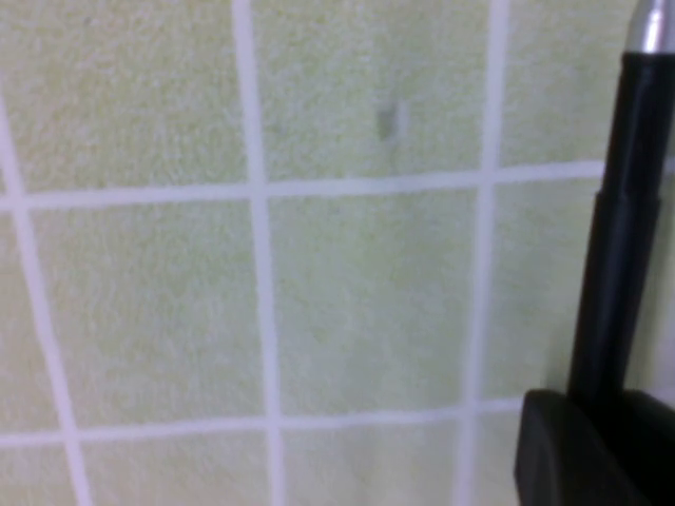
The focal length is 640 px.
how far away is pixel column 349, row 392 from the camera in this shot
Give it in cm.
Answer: 13cm.
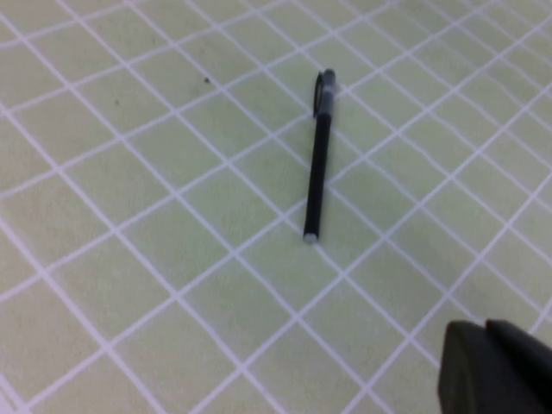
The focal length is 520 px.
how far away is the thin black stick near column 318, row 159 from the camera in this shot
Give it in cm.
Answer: 33cm.
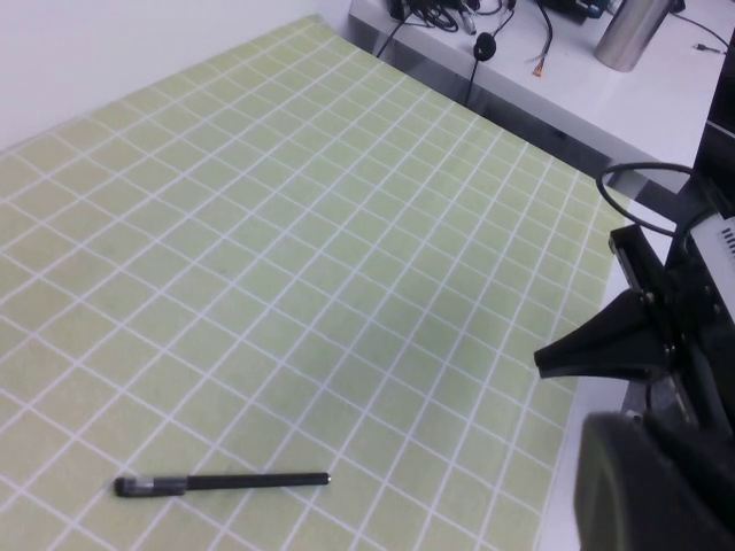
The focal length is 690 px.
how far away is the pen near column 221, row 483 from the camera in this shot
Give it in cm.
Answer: 48cm.
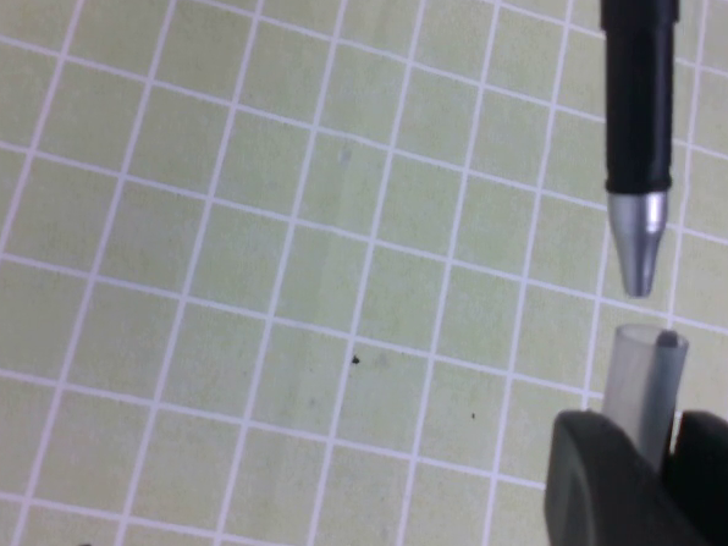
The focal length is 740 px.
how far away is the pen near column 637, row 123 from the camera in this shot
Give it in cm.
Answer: 10cm.
